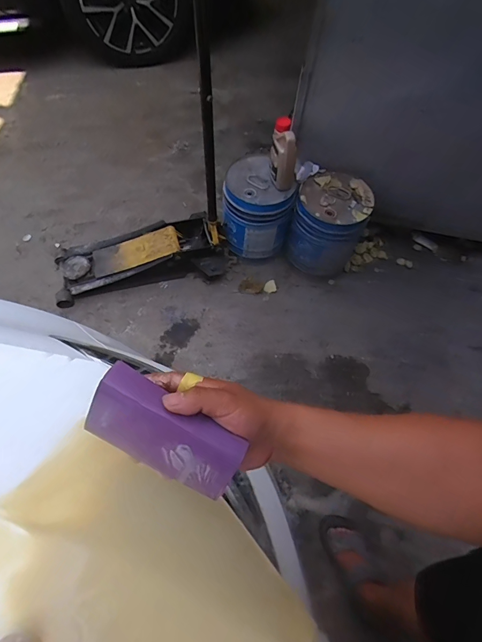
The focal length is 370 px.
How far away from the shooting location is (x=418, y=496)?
318 millimetres

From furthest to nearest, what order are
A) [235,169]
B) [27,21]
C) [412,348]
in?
[27,21] > [412,348] > [235,169]

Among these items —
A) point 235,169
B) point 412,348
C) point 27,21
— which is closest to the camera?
point 235,169

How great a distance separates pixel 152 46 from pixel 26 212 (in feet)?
4.15

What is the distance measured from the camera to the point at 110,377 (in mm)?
313

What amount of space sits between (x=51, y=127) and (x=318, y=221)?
1.51 meters

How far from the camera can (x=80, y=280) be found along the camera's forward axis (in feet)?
4.44

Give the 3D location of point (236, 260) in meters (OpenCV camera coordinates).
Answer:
(-0.019, -0.250, 1.488)

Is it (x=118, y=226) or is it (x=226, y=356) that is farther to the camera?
(x=118, y=226)

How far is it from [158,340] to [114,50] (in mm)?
1821

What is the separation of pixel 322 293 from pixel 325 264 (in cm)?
12.5

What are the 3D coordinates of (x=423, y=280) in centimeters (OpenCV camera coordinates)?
(78.2, -17.6, 159.0)

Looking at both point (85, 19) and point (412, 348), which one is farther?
point (85, 19)

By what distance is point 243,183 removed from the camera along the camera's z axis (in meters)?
1.26

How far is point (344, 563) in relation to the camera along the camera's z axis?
1024mm

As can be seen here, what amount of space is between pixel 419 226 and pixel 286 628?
62.32 inches

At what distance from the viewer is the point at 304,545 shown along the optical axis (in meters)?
1.05

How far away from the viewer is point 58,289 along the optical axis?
1400 millimetres

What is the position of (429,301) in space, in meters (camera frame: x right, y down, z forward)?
(0.778, -0.083, 1.541)

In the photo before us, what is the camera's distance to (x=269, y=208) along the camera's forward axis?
1.25 metres

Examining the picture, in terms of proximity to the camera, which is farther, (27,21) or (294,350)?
(27,21)

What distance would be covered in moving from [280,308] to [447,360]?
656 mm

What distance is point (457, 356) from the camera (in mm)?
1430
